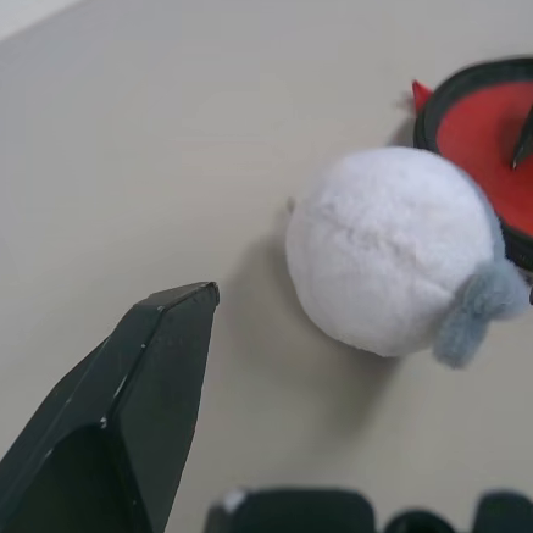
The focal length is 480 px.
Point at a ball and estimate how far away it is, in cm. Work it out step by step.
Position in the image: (390, 249)
Endpoints: (322, 176), (480, 344)
Size in pixels = √((480 − 322)² + (344 − 176)²) = 231 px
Actual size ≈ 7.4 cm
Distance = focal length × actual size / size in pixels = 480 × 7.4 / 231 = 15.4 cm
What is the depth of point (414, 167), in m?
0.15
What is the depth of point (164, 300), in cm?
8.2
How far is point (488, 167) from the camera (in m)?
0.25
